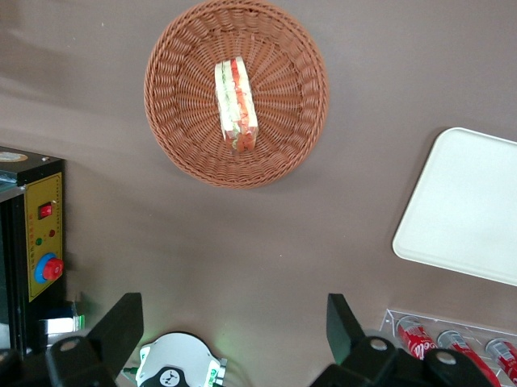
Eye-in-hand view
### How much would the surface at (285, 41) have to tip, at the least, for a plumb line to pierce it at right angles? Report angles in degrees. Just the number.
59

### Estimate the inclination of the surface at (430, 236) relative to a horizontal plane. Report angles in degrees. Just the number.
0

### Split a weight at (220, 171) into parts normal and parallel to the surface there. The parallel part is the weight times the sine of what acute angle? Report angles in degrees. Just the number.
61

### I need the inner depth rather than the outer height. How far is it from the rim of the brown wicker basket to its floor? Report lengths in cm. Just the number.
5

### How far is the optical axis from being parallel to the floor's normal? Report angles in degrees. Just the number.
18

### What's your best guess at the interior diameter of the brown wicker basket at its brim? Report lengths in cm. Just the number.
27

